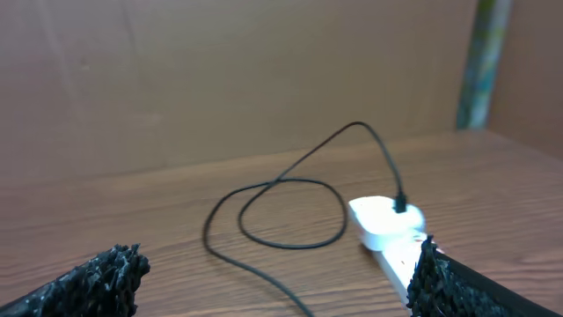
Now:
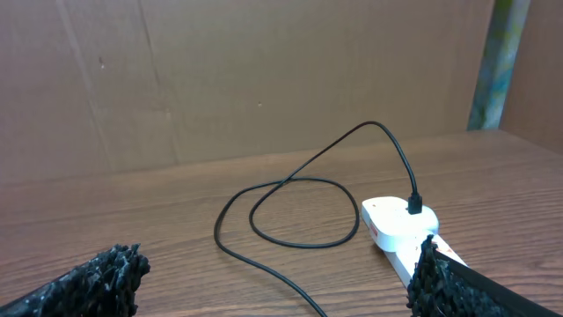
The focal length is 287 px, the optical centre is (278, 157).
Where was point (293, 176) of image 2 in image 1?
[282, 177]
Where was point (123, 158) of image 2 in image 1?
[110, 162]
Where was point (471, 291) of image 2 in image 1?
on the gripper
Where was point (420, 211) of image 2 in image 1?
[405, 210]
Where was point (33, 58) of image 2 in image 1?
[14, 60]
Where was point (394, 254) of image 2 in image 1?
[380, 252]
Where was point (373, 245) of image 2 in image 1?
[360, 244]
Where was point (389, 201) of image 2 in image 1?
[376, 200]
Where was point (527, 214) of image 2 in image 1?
[510, 211]
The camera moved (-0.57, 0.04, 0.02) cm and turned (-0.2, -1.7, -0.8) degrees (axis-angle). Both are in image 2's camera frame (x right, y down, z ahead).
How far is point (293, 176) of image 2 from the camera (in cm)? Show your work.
In image 1: (282, 177)
Lens distortion: small
With the camera's turn undone = (282, 177) rotated by (0.2, 1.7, 0.8) degrees = (290, 176)
Shift in x = 290 - 293 = -3 px, too small to triangulate
Depth by eye: about 53.8 cm
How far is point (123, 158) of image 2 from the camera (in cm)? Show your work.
In image 1: (110, 162)
Lens distortion: small
With the camera's turn undone = (110, 162) rotated by (0.2, 1.7, 0.8) degrees = (121, 159)
Shift in x = 121 - 123 = -2 px, too small to triangulate
Depth by eye: about 62.3 cm
